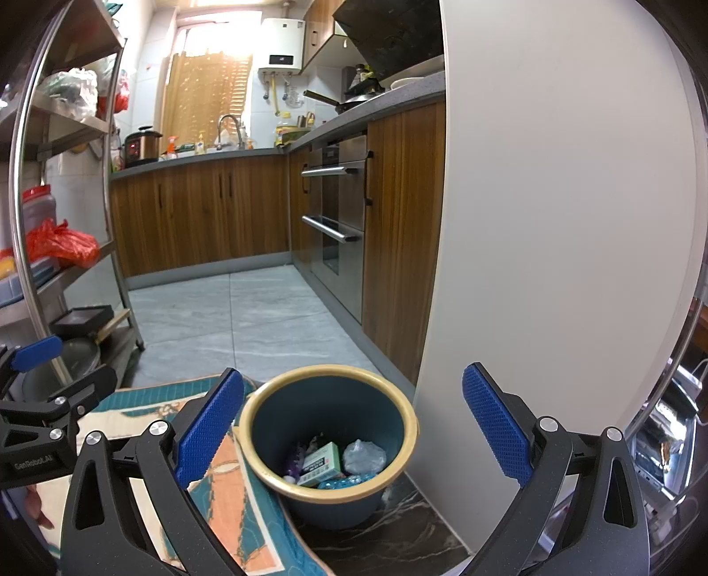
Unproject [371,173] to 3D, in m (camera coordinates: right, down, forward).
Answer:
(0.046, -0.320, 0.679)

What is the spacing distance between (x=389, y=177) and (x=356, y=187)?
0.175m

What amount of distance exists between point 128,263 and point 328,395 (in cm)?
169.7

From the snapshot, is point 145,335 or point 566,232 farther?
point 145,335

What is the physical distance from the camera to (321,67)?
161.5 centimetres

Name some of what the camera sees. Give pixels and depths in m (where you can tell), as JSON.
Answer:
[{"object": "crumpled clear plastic wrap", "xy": [364, 457]}, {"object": "small green-and-white box", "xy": [322, 461], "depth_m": 0.415}]

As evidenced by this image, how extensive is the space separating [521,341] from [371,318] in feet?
1.938

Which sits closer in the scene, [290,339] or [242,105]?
[290,339]

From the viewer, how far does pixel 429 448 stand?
0.418 metres

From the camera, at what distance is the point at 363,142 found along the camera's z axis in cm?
68.6

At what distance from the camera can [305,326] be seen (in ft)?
3.648

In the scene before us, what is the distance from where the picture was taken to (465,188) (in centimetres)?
28.2

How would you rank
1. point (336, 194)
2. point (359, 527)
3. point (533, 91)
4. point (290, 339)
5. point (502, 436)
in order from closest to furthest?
point (502, 436), point (533, 91), point (359, 527), point (336, 194), point (290, 339)

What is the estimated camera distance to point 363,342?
3.013 ft

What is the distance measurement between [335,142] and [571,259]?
930 millimetres

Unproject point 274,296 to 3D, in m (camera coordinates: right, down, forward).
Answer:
(-0.414, 0.018, 1.361)

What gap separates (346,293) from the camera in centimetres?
97.8

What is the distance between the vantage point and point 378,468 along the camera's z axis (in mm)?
409
